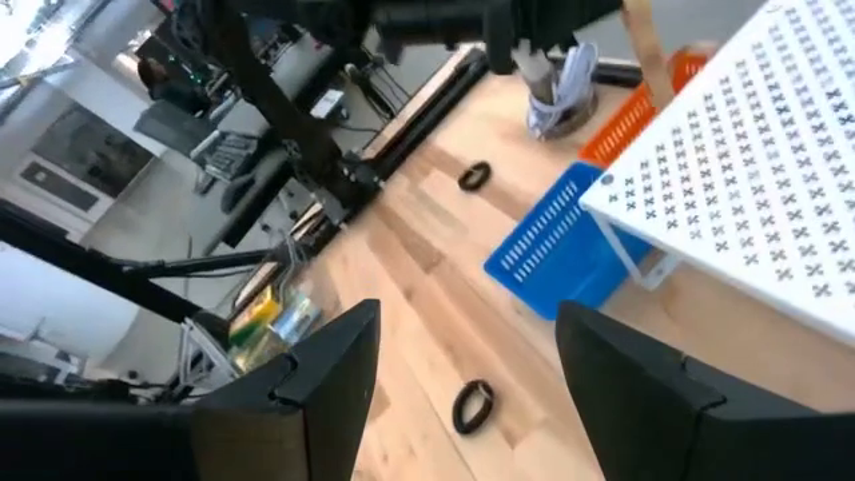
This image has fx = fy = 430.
The vertical direction in the picture that takes the orange basket at <631, 119> to the blue basket at <553, 262> is down.
In image coordinates, the orange basket at <631, 119> lies on the following side of the gripper: right.
Relative to the gripper, the blue basket at <553, 262> is on the right.
